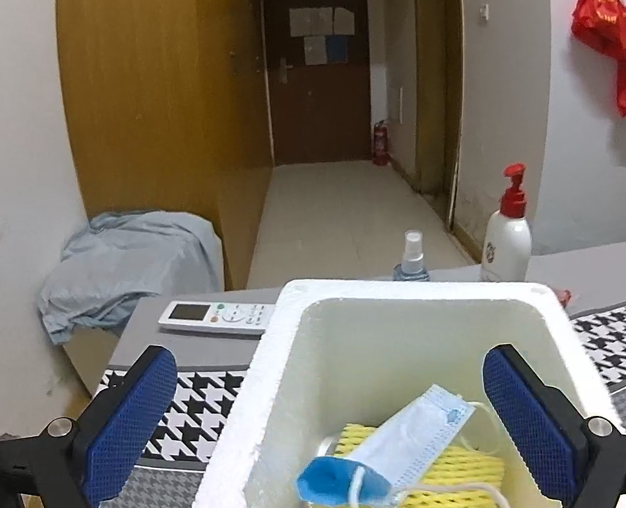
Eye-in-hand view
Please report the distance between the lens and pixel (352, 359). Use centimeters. 23.6 centimeters
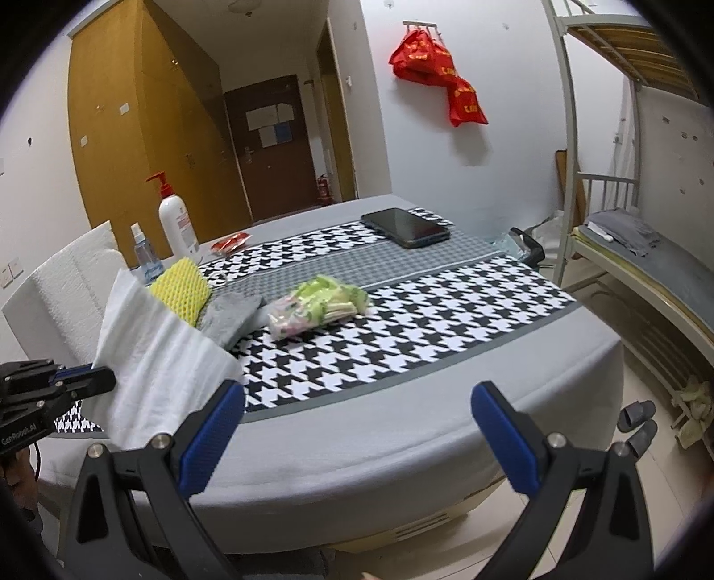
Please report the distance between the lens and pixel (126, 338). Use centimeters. 14.4 centimeters
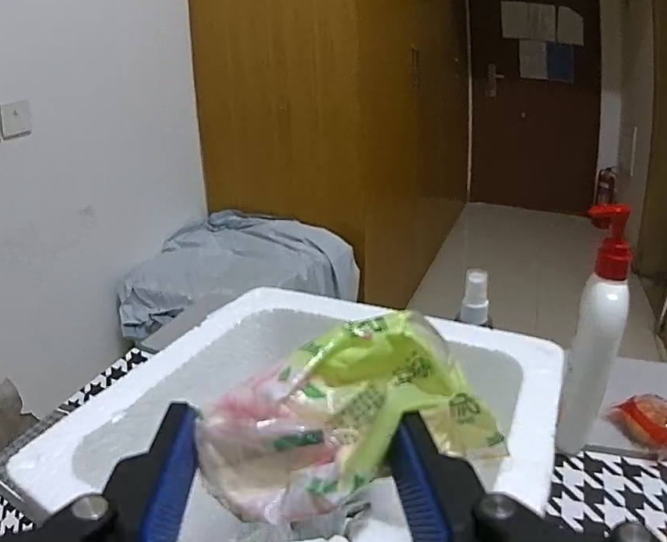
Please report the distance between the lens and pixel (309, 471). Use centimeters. 10.1 centimeters
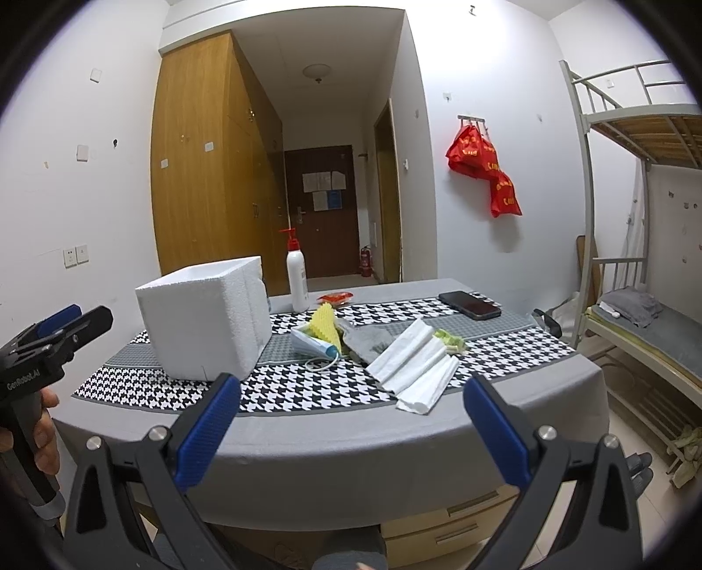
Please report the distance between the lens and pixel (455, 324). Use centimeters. 50.5 centimeters
